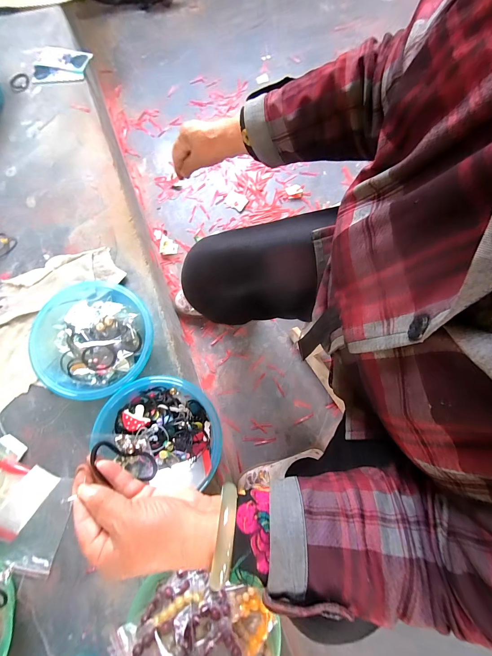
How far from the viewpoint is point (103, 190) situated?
69.0 centimetres

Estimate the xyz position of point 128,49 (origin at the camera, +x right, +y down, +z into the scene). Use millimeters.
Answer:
(-451, -1067, 1066)

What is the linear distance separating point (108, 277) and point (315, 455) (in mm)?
646

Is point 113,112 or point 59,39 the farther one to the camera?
point 113,112

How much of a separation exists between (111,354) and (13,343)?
9.37 inches

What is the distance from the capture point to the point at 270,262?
36.4 centimetres

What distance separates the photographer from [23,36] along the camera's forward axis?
2.650 feet

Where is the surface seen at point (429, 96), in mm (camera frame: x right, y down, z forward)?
(112, -141, 170)

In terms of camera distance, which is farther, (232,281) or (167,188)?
(167,188)

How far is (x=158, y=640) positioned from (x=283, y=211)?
0.97 meters

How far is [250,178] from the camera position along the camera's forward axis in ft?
3.00

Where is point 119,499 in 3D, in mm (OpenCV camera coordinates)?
(-106, 144, 234)

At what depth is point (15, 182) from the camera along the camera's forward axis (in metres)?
0.70

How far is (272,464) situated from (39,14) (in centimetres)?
145.4

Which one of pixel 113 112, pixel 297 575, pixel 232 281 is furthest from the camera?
pixel 113 112

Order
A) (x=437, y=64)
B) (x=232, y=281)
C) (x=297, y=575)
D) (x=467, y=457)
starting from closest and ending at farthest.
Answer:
(x=437, y=64) → (x=467, y=457) → (x=297, y=575) → (x=232, y=281)

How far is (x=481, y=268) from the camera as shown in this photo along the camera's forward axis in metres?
0.13

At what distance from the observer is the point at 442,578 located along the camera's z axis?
0.21 metres

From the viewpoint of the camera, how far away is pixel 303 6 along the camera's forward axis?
1112 mm

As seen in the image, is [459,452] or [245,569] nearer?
[459,452]

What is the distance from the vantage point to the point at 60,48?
30.93 inches

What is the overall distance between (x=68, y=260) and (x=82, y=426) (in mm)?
365

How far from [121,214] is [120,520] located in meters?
0.66
